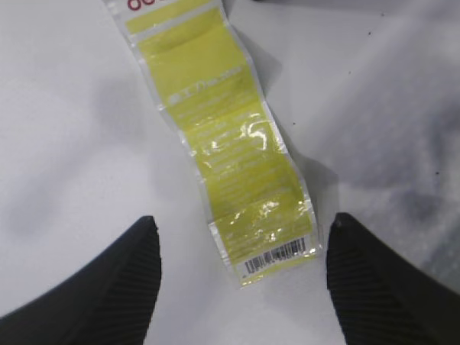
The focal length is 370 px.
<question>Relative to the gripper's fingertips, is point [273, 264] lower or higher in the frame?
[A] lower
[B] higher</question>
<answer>[A] lower</answer>
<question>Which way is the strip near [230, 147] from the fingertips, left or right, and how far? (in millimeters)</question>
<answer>4 mm to the left</answer>
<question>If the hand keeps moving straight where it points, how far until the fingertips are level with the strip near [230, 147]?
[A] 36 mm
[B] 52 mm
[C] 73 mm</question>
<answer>[A] 36 mm</answer>
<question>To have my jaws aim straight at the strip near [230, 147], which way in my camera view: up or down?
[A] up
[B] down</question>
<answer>[A] up</answer>
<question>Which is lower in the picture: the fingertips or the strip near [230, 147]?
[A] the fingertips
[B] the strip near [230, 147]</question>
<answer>[A] the fingertips</answer>
